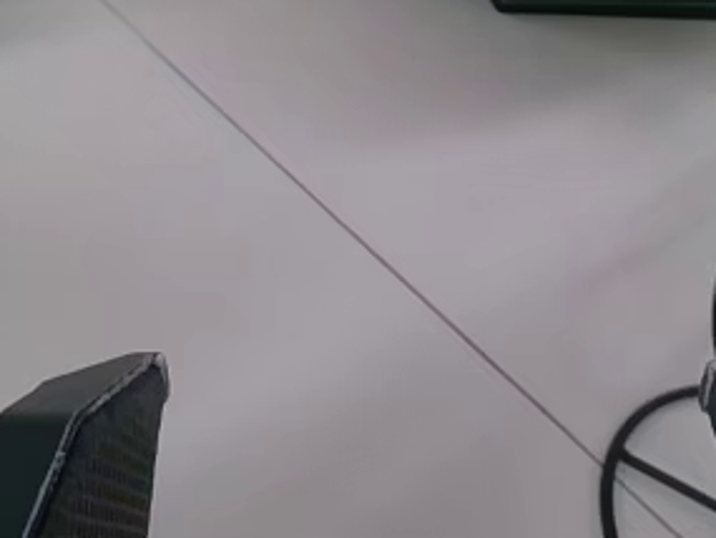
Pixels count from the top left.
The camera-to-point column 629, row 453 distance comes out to 31.7 centimeters.
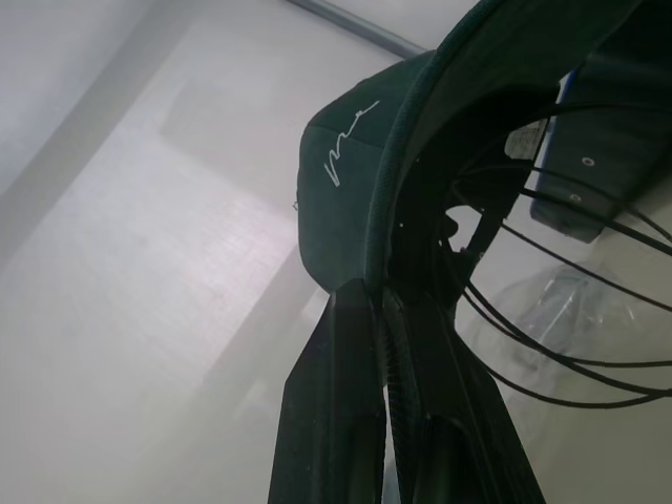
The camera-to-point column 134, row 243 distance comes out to 76.1 centimeters.
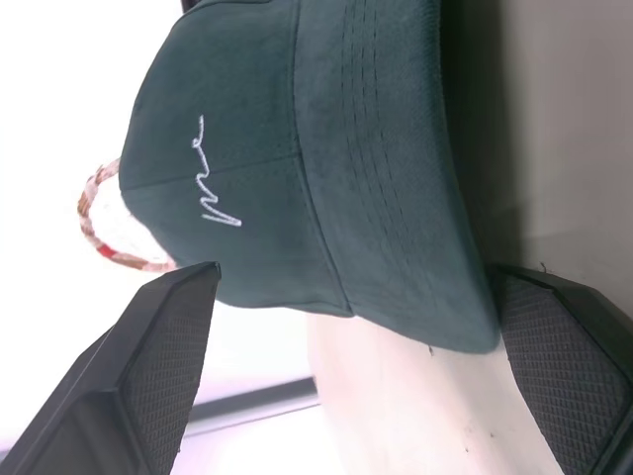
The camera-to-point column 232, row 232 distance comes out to 16.0 centimeters.
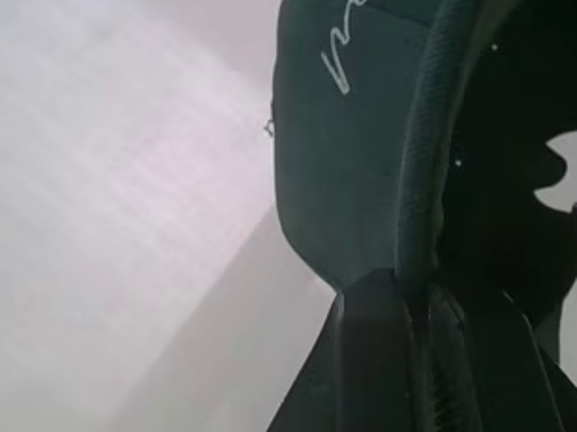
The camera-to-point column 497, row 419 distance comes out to 6.5 centimeters.
